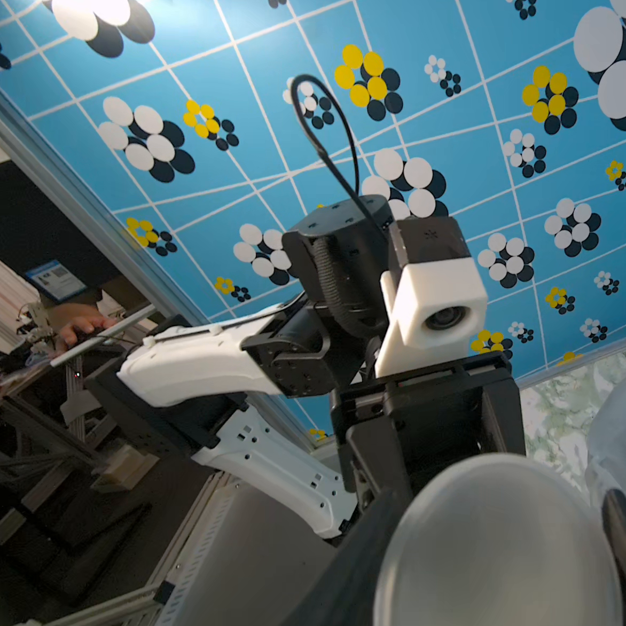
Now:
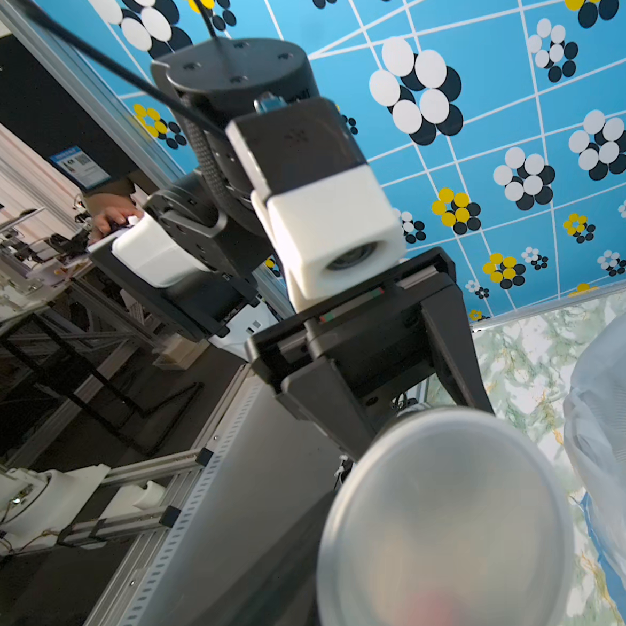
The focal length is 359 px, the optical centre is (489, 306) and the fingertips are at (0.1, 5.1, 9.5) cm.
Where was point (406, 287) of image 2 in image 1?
[471, 374]
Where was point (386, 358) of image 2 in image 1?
[431, 443]
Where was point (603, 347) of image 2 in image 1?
[614, 412]
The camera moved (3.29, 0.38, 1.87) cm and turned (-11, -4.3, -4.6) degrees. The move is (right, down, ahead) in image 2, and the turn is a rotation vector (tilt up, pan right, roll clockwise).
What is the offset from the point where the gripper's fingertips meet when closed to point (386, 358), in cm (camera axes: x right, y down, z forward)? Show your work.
In image 1: (431, 443)
Lens distortion: small
With the camera's turn undone = (431, 443) rotated by (11, 4.3, 4.6) degrees = (453, 364)
Parallax in x = 453 - 386 = 67 px
Pixels from centre = 453 - 489 = -36 px
Depth = (focal length · move right - pixels from centre · move ahead) / parallax = (359 · 3.29 - (-36) · 1.87) / 67 = (1181.11 - (-67.32)) / 67 = 1248.43 / 67 = 18.6 cm
Right of the camera ≈ -5.4 cm
Down from the camera ≈ 2.5 cm
From the fingertips = (right, down, depth) - fingertips = (-5.4, 2.5, 18.6) - (0.1, 5.1, 9.5) = (-5.5, -2.6, 9.1) cm
Between the fingers? no
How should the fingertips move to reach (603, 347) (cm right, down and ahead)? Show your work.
In image 1: (614, 412)
Lens distortion: small
With the camera's turn undone = (614, 412) rotated by (11, 4.3, 4.6) degrees = (633, 353)
Parallax in x = 633 - 603 = 30 px
Pixels from centre = 633 - 489 = 144 px
Depth = (focal length · move right - pixels from centre · move ahead) / parallax = (359 · 3.29 - 144 · 1.87) / 30 = (1181.11 - 269.28) / 30 = 911.83 / 30 = 30.4 cm
Right of the camera ≈ 9.7 cm
Down from the camera ≈ 3.2 cm
From the fingertips = (right, down, depth) - fingertips = (9.7, 3.2, 30.4) - (0.1, 5.1, 9.5) = (9.6, -1.9, 20.9) cm
Between the fingers? no
